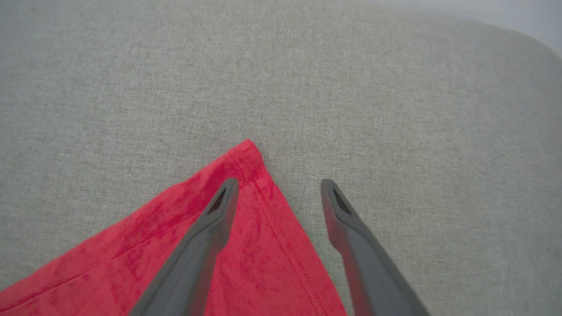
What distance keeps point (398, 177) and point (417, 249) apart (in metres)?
0.053

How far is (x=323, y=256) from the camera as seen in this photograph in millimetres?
144

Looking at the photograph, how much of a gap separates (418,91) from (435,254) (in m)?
0.136

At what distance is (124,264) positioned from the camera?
0.417 ft

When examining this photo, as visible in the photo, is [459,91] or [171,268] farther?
[459,91]

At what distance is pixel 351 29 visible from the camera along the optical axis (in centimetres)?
21.0

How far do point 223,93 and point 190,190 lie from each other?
0.079 meters

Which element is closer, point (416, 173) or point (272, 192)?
point (272, 192)

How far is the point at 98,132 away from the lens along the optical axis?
6.06 inches

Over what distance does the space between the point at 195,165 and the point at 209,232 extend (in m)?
0.086

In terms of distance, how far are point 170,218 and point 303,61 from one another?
16.1 cm

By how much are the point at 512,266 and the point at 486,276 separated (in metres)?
0.028

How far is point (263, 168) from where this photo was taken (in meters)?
0.152

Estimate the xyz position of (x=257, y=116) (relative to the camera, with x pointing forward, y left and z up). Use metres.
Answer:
(0.168, 0.016, 0.031)

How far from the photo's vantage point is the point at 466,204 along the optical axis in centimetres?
16.7

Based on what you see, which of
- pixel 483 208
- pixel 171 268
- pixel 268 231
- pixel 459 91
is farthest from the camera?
pixel 459 91

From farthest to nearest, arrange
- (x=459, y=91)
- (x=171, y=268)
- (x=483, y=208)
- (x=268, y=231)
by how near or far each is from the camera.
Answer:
1. (x=459, y=91)
2. (x=483, y=208)
3. (x=268, y=231)
4. (x=171, y=268)

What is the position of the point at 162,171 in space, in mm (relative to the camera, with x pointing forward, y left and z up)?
(149, 81, -10)

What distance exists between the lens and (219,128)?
0.162m

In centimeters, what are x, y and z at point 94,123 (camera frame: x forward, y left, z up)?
(15.6, 13.6, 2.4)

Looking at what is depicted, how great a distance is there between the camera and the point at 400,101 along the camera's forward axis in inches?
7.37

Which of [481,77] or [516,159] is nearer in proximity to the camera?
[516,159]

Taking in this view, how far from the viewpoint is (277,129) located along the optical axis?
16.6 cm
